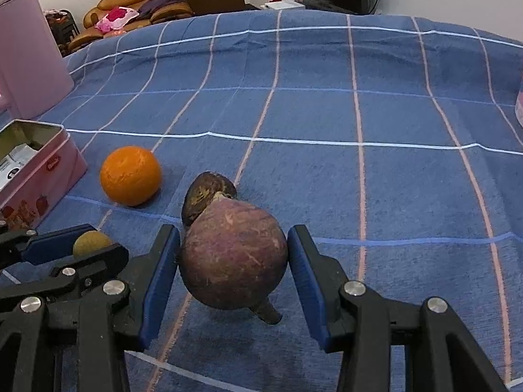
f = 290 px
Assuming identical actual sizes, which would cover more pixels: the dark brown fruit at x=208, y=184 or the mottled brown-and-purple fruit at x=234, y=252?
the mottled brown-and-purple fruit
Using a heat-style depth colormap where near is light and far is dark, would the dark brown fruit at x=208, y=184 or the mottled brown-and-purple fruit at x=234, y=252 be the lighter patch? Answer the mottled brown-and-purple fruit at x=234, y=252 or the dark brown fruit at x=208, y=184.
the mottled brown-and-purple fruit
